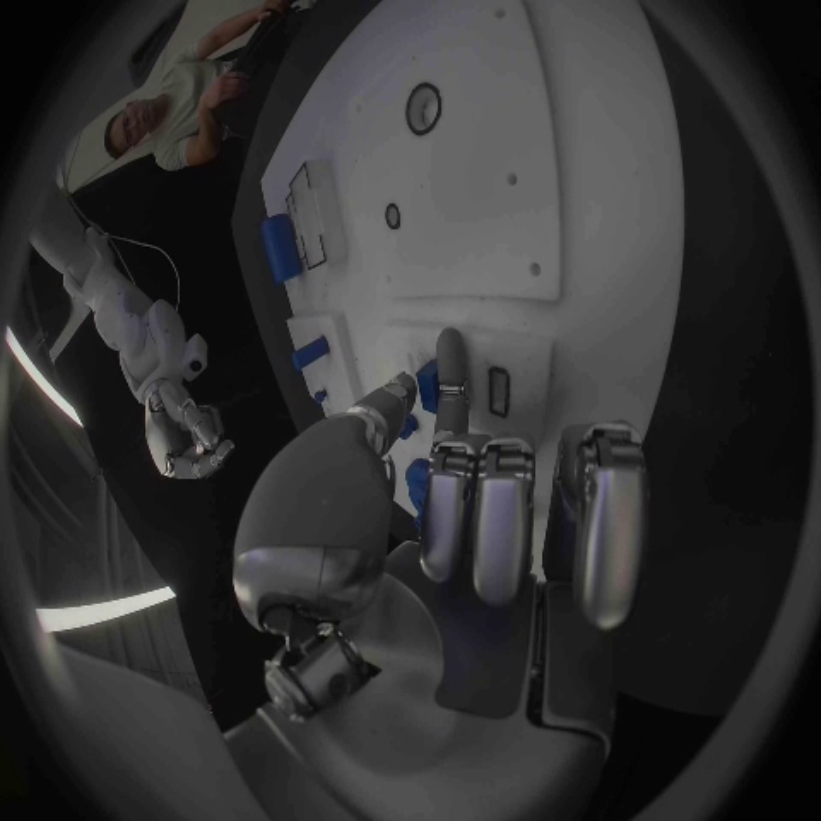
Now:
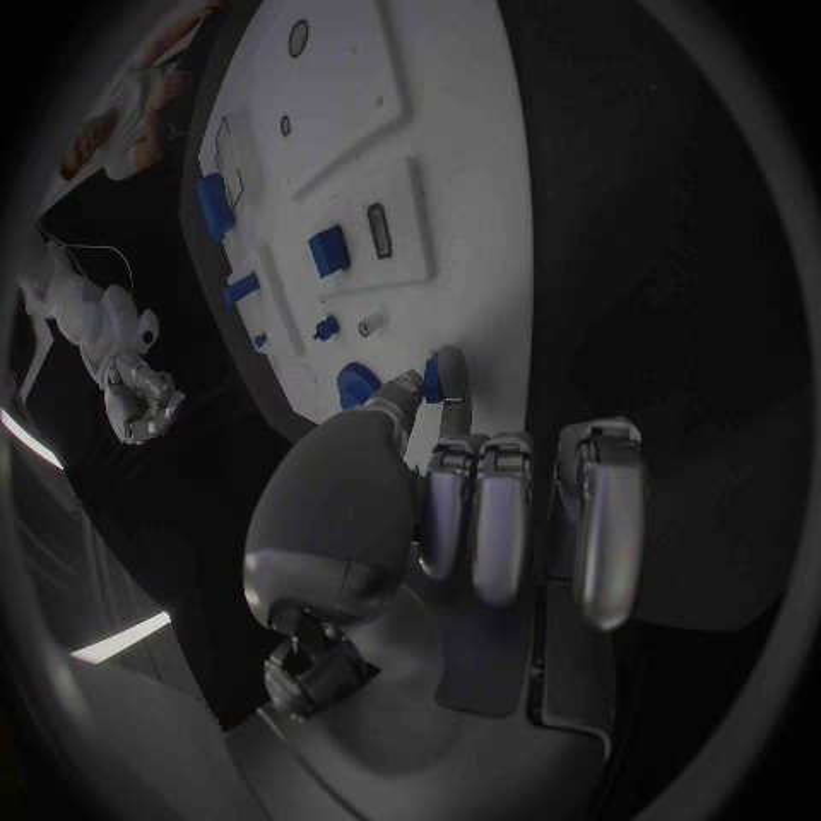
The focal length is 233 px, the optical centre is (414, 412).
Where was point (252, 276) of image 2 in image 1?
[321, 340]
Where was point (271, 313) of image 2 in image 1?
[339, 381]
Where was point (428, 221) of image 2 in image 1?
[547, 401]
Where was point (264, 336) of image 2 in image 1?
[324, 392]
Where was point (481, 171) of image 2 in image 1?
[610, 387]
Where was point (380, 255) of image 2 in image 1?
[492, 412]
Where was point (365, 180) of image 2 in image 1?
[494, 340]
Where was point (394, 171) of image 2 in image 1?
[531, 353]
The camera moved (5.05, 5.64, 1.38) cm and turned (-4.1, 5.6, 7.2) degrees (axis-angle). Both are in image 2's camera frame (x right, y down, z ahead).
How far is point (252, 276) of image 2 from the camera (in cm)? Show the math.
Match in image 1: (321, 340)
Lens distortion: too large to triangulate
Estimated depth: about 19.8 cm
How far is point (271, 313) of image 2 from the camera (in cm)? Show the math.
Match in image 1: (339, 381)
Lens distortion: too large to triangulate
Estimated depth: about 22.6 cm
